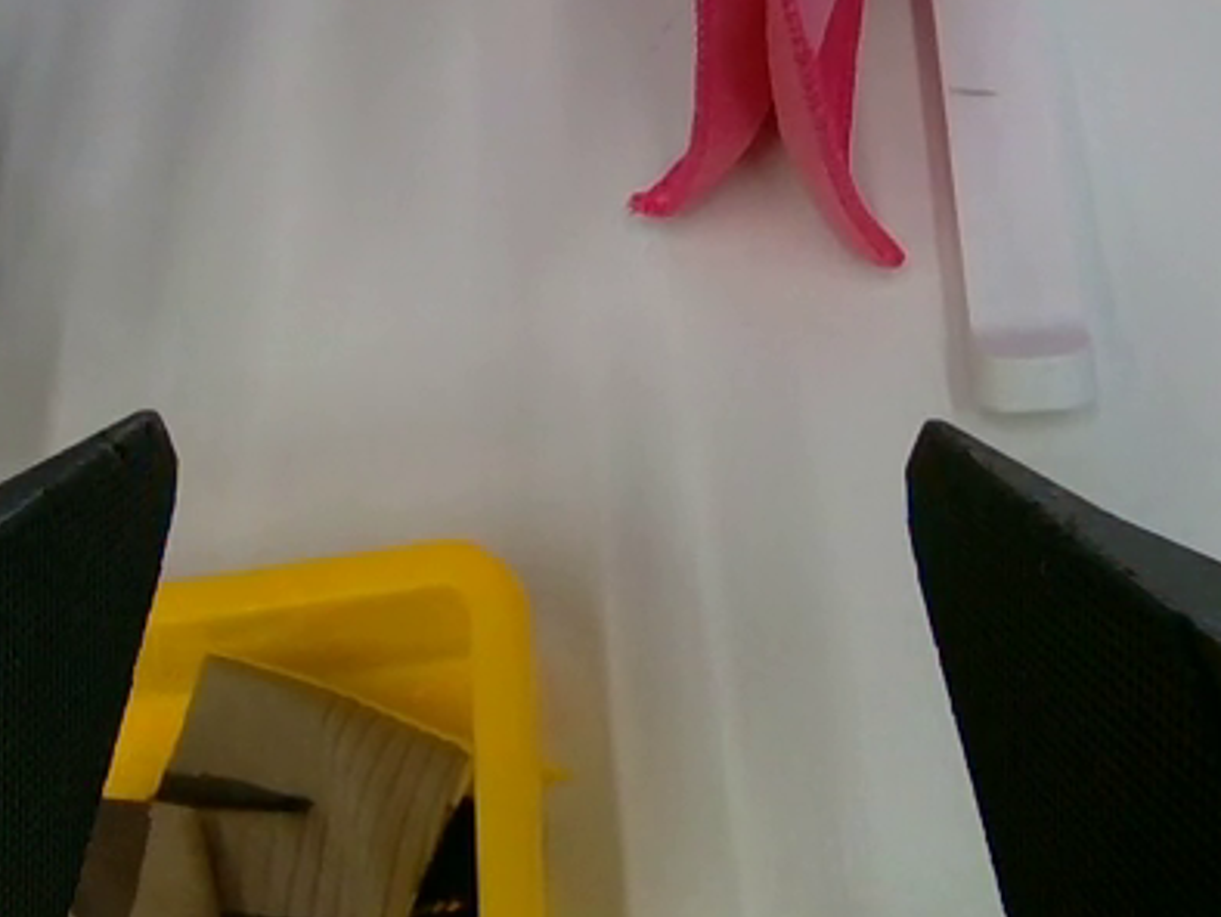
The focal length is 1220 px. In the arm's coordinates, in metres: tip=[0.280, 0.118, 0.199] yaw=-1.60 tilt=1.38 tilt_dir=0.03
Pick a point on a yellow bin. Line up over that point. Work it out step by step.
Yellow bin: at (419, 633)
Going straight down, the gripper lands at: (779, 716)
Error right in the picture ~ -0.084 m
Error up in the picture ~ 0.019 m
Picture right, in the arm's axes = (cos(yaw), sin(yaw)) = (cos(-1.60), sin(-1.60)) = (-0.029, -1.000)
Picture up, in the arm's axes = (-sin(yaw), cos(yaw)) = (1.000, -0.029)
Move = error right * picture right + error up * picture up = -0.084 * (-0.029, -1.000) + 0.019 * (1.000, -0.029) = (0.021, 0.083) m
New position = tip + move = (0.280, 0.118) + (0.021, 0.083) = (0.301, 0.201) m
Length of the move = sqrt(0.021**2 + 0.083**2) = 0.086 m
Already lined up (within 0.02 m)? 0.086 >= 0.02, so no
